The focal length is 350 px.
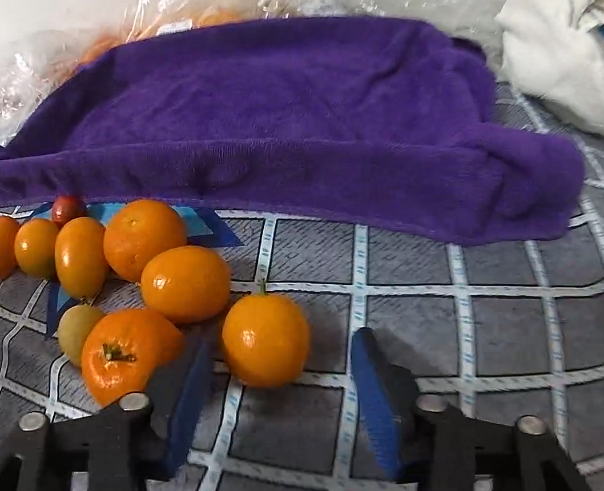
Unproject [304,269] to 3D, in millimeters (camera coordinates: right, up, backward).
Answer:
(1, -10, -150)

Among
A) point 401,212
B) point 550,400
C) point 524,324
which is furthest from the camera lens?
point 401,212

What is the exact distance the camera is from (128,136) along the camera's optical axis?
231mm

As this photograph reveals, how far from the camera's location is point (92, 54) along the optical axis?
34.0 centimetres

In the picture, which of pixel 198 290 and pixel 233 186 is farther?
pixel 233 186

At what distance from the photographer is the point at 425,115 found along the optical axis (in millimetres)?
203

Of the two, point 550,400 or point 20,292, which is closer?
point 550,400

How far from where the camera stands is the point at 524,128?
0.193 metres

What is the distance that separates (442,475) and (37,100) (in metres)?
0.465

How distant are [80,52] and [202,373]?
41.9 centimetres

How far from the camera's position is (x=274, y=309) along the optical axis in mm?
114

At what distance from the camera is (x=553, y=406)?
0.098 m

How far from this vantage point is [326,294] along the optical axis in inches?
5.55

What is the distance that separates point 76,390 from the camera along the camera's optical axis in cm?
11.9

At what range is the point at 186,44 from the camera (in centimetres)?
29.2

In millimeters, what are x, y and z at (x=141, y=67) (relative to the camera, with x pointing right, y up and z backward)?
(-162, 183, -300)

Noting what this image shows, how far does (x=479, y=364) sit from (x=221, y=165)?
0.138m

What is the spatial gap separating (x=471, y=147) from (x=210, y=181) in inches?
4.77

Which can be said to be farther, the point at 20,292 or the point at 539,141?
the point at 20,292

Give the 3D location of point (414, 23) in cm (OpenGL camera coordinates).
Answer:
(10.0, 18.9, -24.8)

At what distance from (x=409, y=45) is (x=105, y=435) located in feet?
1.015

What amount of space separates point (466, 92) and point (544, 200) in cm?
7.5

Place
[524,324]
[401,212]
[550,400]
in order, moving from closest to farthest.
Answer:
[550,400] < [524,324] < [401,212]
